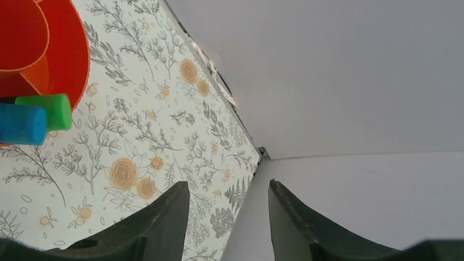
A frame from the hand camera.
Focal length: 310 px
[request] Which side of the image, right or left, is nearer to the round orange cup at (15, 30)?
[reply] left
[request] If the hand sits mid-frame, which side of it, left or right, has more room to spare because of the blue-capped highlighter at (8, 123)?
[reply] right
[request] Does moving the blue-capped highlighter at (8, 123) to the image centre require increasing its x-coordinate?
[reply] yes
[request] Suppose you trimmed away the left half of the picture. Would most of the round orange cup at (15, 30) remain?
[reply] no
